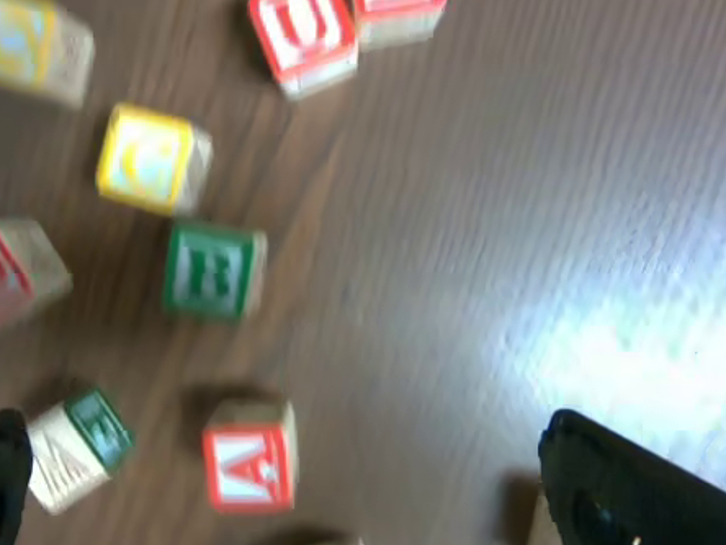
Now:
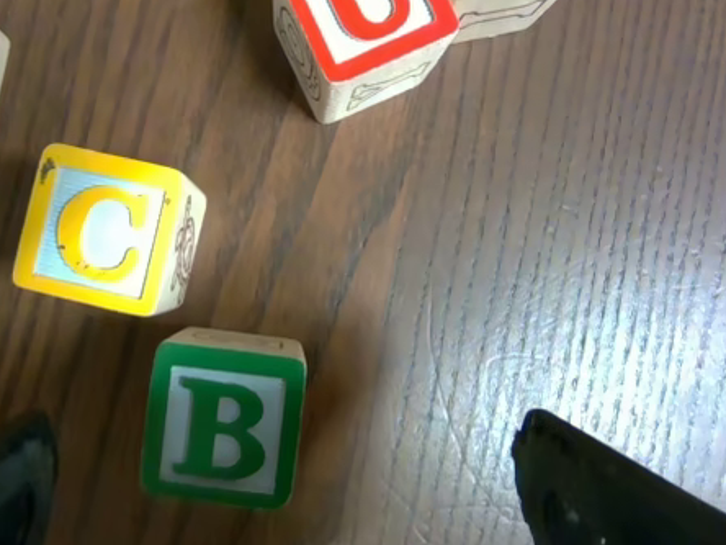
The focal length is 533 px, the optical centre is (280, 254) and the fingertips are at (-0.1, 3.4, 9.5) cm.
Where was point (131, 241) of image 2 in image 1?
[163, 166]
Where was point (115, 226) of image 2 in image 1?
[155, 158]
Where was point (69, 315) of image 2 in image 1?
[126, 219]
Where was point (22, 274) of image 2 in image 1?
[100, 186]
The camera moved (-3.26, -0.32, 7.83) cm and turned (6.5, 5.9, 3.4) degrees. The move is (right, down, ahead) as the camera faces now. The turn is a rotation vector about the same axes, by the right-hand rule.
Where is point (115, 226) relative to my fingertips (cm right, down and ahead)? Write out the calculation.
In image 1: (155, 158)
Lens distortion: small, but the parallax is too slight for a reliable depth
Depth ~ 10.6 cm
Right of the camera = (x - centre x) * depth / focal length = (115 - 280) * 10.6 / 533 = -3.3 cm
Down from the camera = (y - centre y) * depth / focal length = (226 - 254) * 10.6 / 533 = -0.6 cm
From the fingertips = (right, down, depth) - fingertips = (-3.3, -0.6, 10.6) - (-0.1, 3.4, 9.5) = (-3.2, -4.0, 1.1) cm
Would closing now pinch that exact spot? no
